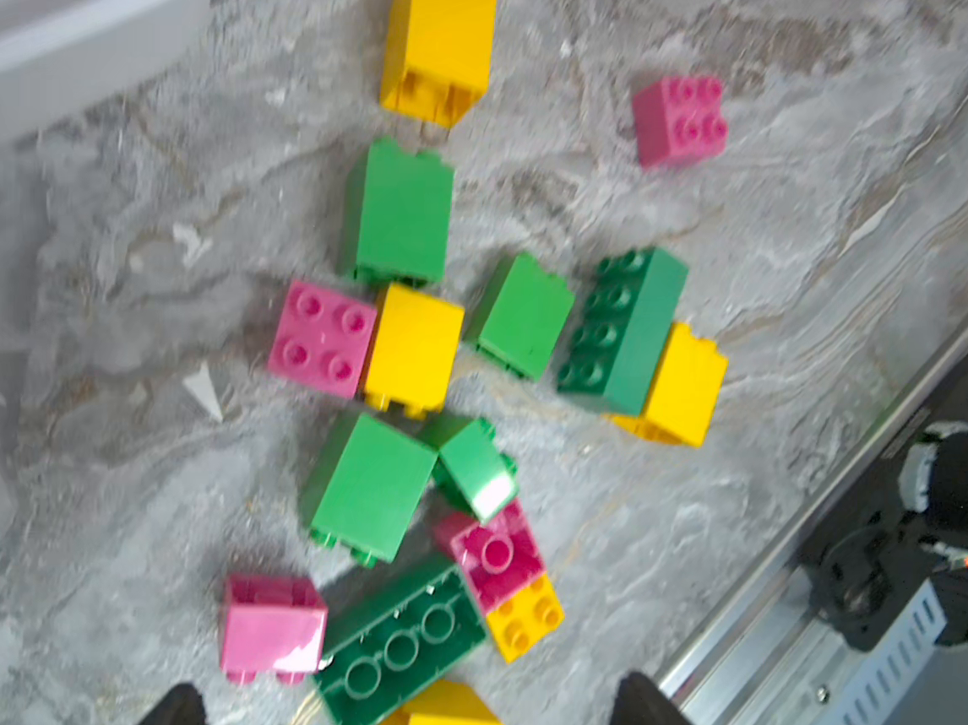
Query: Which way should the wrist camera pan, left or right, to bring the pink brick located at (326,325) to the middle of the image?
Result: left
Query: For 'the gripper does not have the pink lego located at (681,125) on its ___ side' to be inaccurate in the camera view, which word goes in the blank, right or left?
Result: right
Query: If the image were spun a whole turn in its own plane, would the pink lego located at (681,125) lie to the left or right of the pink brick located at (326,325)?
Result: right
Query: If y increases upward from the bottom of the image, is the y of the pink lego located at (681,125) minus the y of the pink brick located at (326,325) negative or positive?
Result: positive
